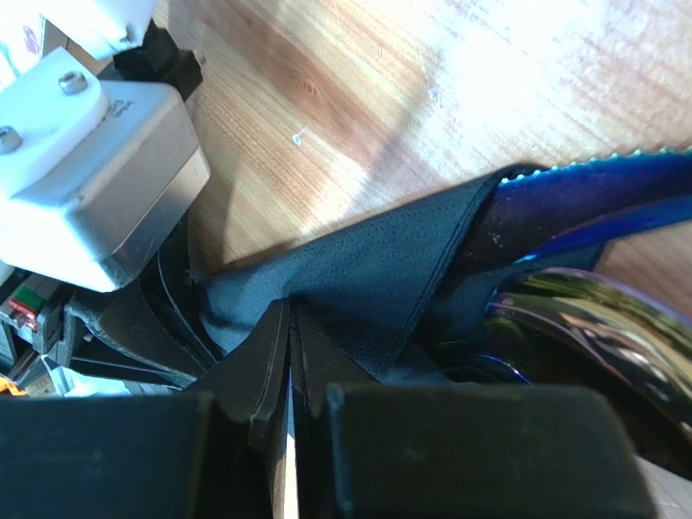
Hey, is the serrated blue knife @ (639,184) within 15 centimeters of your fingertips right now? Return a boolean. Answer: true
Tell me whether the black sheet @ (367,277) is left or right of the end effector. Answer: right
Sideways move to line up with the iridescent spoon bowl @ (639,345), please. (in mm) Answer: 63 millimeters to the right
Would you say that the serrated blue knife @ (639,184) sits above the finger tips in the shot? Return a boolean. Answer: true
